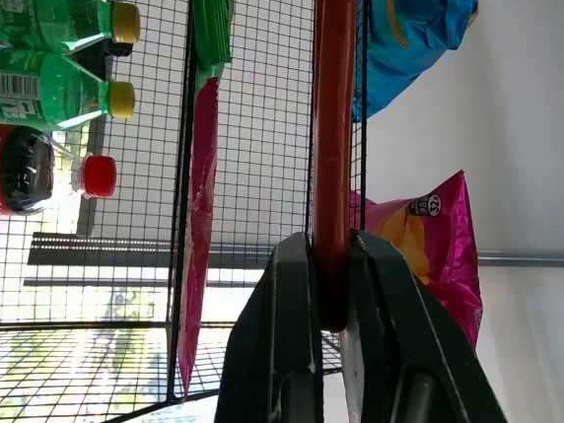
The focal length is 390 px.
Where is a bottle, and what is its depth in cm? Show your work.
Position in the image: (40, 90)
Opposite edges: (48, 130), (57, 54)
Span in pixels = √((57 − 48)² + (130 − 54)²) = 77 px
Real span ≈ 5.8 cm
Distance = focal length × real span / span in pixels = 390 × 5.8 / 77 = 29.4 cm
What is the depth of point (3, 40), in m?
0.285
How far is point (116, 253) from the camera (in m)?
0.699
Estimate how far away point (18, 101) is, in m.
0.281
